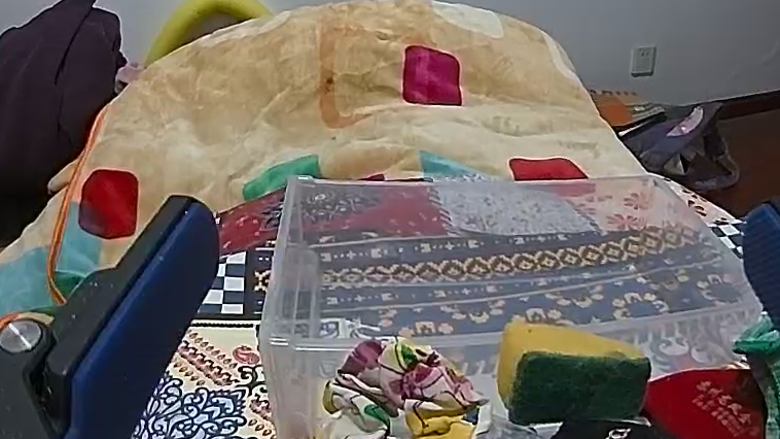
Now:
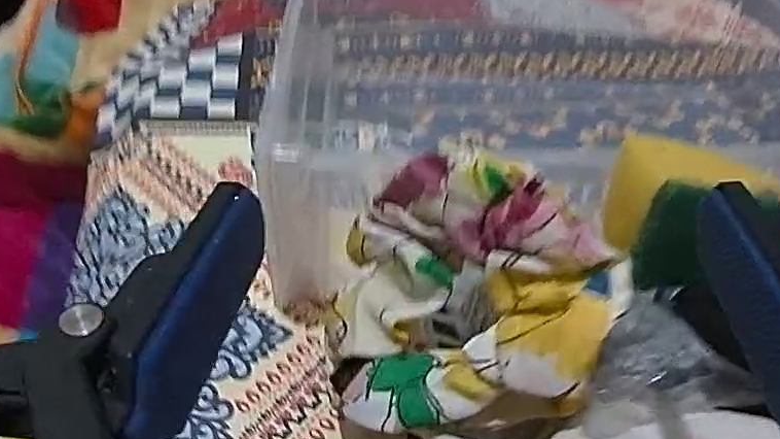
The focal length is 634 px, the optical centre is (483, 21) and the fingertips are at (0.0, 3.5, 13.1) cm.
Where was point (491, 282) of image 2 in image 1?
[408, 417]
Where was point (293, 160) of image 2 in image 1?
[286, 344]
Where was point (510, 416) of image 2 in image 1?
out of view
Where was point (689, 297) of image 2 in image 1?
[564, 429]
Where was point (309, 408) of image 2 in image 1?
out of view
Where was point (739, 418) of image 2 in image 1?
out of view
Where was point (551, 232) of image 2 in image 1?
[439, 385]
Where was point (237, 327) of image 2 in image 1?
out of view
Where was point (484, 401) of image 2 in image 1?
out of view
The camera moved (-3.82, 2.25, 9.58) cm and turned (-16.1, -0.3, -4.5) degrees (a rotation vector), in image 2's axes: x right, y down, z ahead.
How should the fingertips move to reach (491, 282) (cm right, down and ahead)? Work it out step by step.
Same point in image 1: (408, 417)
Lens distortion: too large to triangulate
Depth by eye ≈ 14.3 cm
Right of the camera ≈ 0.2 cm
Down from the camera ≈ 6.2 cm
Offset = (right, down, depth) - fingertips = (0.2, 6.2, 14.3) - (0.0, 3.5, 13.1) = (0.2, 2.7, 1.2) cm
Between the fingers? no
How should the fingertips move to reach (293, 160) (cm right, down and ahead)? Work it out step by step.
Same point in image 1: (286, 344)
Lens distortion: too large to triangulate
Depth by eye ≈ 16.7 cm
Right of the camera ≈ -5.2 cm
Down from the camera ≈ 3.8 cm
Offset = (right, down, depth) - fingertips = (-5.2, 3.8, 16.7) - (0.0, 3.5, 13.1) = (-5.2, 0.3, 3.6) cm
Between the fingers? no
